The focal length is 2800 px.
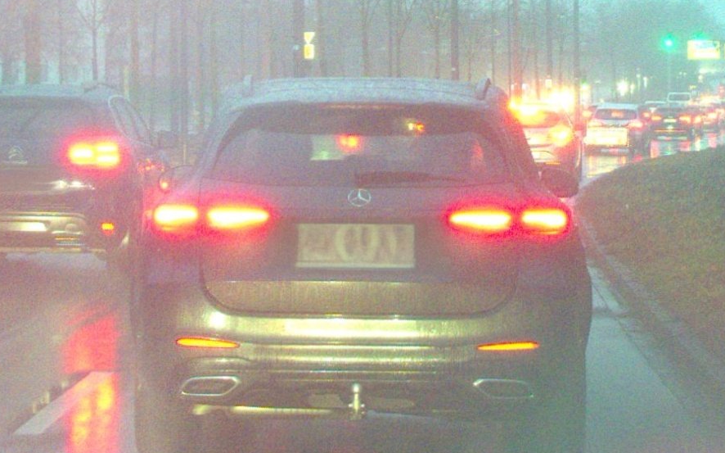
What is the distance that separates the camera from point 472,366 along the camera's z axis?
413 inches

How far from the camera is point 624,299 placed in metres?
10.5

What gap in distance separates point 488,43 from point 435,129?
0.38m

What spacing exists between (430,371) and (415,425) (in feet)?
0.74

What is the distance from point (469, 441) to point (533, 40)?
150cm

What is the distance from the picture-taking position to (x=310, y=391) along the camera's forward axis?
10.5 meters

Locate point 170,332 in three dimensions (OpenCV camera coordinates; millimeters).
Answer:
(-715, 391, 10479)

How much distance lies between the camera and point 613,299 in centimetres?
1050

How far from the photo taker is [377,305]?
10.5m

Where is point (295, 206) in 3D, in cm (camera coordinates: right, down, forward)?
(-25, -8, 1052)

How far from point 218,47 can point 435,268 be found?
1.16m

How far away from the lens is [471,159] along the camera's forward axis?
10.5 metres

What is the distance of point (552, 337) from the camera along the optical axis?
1049 cm

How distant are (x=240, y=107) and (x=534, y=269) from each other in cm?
126

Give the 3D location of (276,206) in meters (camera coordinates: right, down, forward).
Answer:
(-0.32, -0.08, 10.54)

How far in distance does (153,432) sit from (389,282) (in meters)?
1.04

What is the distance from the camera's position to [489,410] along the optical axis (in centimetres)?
1047

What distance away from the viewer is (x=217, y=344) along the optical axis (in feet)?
34.5
